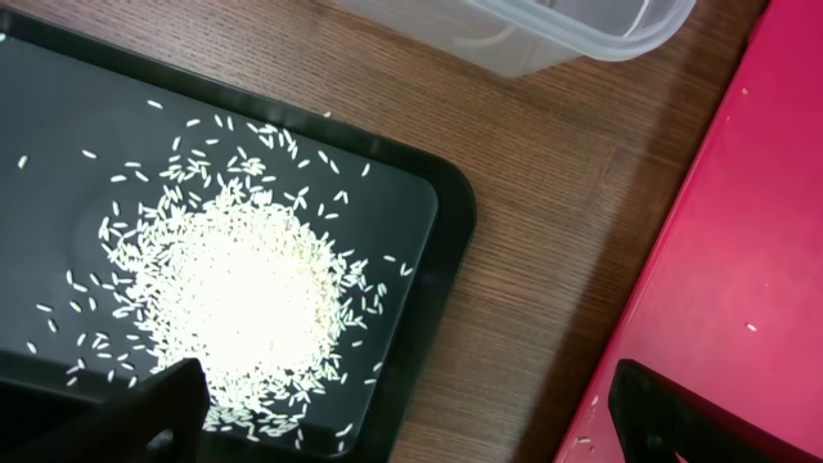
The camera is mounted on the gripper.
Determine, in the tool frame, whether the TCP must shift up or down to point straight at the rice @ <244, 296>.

Shift down.

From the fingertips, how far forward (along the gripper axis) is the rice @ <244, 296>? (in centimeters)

Something like 10.6 cm.

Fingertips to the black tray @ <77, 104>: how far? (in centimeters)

Around 20.2 cm, I'd say.

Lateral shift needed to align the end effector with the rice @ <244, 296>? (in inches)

It's 3.3 in left.

